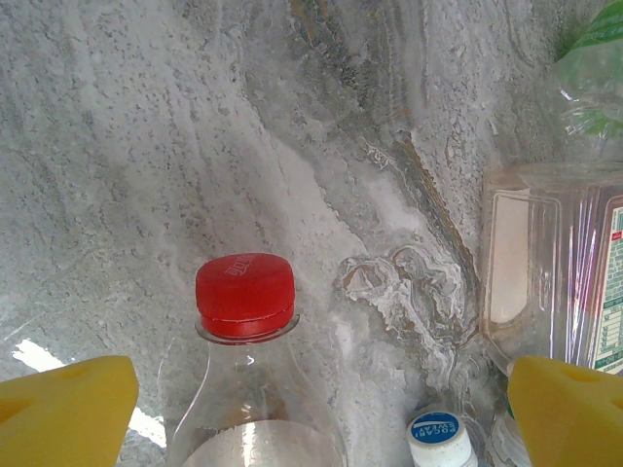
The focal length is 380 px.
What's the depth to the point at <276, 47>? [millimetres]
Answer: 140
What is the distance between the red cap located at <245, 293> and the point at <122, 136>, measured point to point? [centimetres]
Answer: 6.9
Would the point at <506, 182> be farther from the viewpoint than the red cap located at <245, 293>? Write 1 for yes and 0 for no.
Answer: 1
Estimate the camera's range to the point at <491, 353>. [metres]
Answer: 0.202
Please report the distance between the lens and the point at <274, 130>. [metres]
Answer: 0.145
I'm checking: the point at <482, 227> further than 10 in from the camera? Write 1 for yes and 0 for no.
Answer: 0
